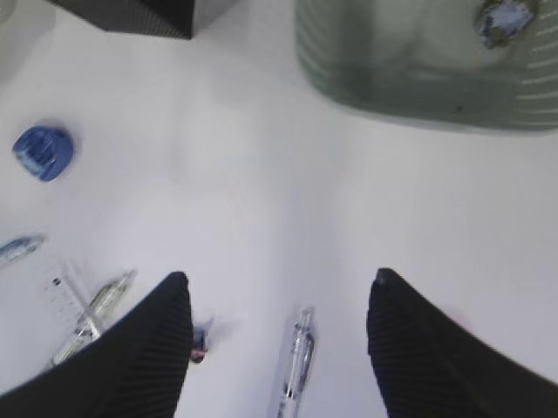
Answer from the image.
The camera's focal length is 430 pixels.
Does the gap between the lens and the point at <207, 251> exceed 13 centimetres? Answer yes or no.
Yes
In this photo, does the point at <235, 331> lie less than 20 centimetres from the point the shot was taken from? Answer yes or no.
No
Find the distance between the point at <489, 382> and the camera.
Depth: 6.8 centimetres.
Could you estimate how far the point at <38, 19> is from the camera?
33.8 centimetres, roughly.
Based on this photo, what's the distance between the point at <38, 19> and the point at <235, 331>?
Approximately 28.7 centimetres.
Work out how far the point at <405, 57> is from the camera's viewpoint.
I'd estimate 29.0 centimetres.
